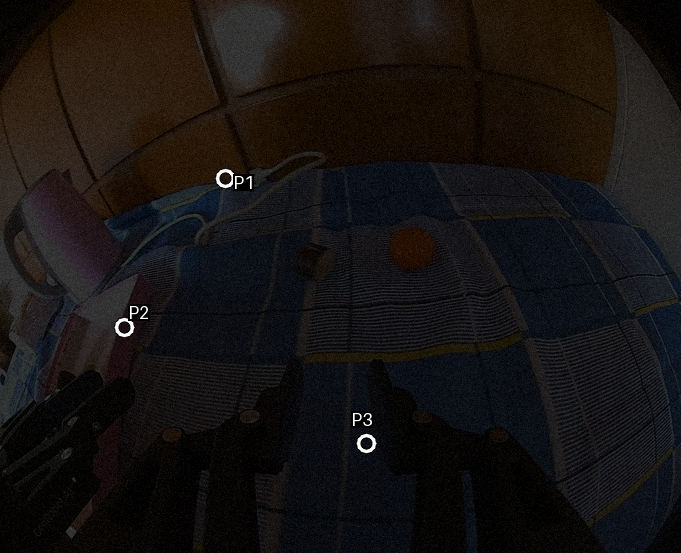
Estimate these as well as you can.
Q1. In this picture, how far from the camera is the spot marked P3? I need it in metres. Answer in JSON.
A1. {"answer_m": 0.138}

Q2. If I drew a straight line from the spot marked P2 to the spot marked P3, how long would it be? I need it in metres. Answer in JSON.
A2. {"answer_m": 0.249}

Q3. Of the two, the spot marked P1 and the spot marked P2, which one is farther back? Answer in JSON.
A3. {"answer": "spot marked P1"}

